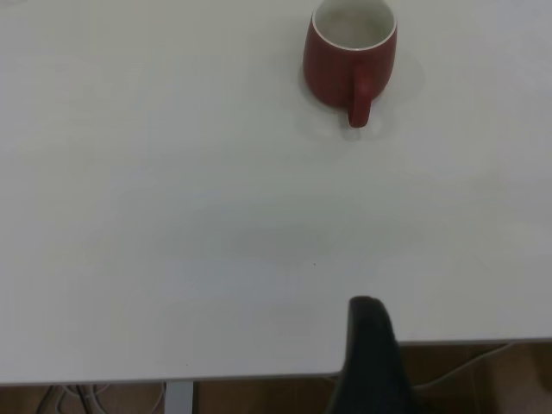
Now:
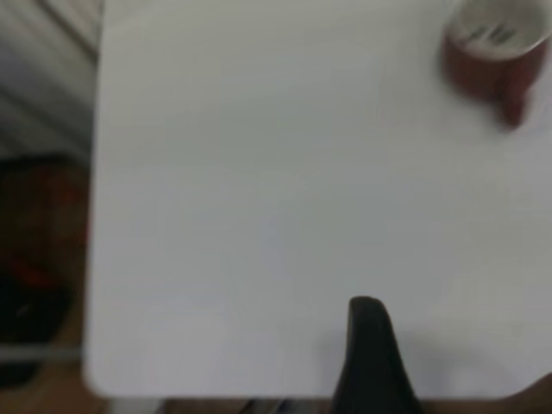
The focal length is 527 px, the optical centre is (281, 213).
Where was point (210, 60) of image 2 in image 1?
[80, 55]
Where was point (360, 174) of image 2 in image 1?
[216, 165]
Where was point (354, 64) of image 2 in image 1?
[219, 73]
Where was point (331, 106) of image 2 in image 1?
[195, 105]
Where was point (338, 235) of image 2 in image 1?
[189, 218]
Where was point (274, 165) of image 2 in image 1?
[132, 150]
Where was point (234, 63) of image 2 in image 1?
[104, 59]
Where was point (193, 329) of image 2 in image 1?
[16, 307]
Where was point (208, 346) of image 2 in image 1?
[30, 325]
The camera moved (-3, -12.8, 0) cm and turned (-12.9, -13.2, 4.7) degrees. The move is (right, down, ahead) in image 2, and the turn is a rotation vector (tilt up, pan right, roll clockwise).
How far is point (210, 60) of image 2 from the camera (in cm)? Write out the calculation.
Match in image 1: (80, 55)
Lens distortion: small
Corrected for the turn = (80, 55) rotated by (12.9, 13.2, -4.7) degrees = (181, -58)
Parallax in y = -58 − 60 = -118 px
Pixels from centre = -58 − 213 = -271 px
Depth = (focal length × move down − pixels from centre × move ahead) ÷ parallax = (527 × (-12.8) − (-271) × 0) ÷ (-118) = (-6745.6 − 0) ÷ (-118) = -6745.6 ÷ (-118) = 57.2 cm
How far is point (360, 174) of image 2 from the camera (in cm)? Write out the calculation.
Match in image 1: (216, 165)
Lens distortion: small
Corrected for the turn = (216, 165) rotated by (12.9, 13.2, -4.7) degrees = (329, 41)
Parallax in y = 41 − 174 = -133 px
Pixels from centre = 41 − 213 = -172 px
Depth = (focal length × move down − pixels from centre × move ahead) ÷ parallax = (527 × (-12.8) − (-172) × 0) ÷ (-133) = (-6745.6 − 0) ÷ (-133) = -6745.6 ÷ (-133) = 50.7 cm
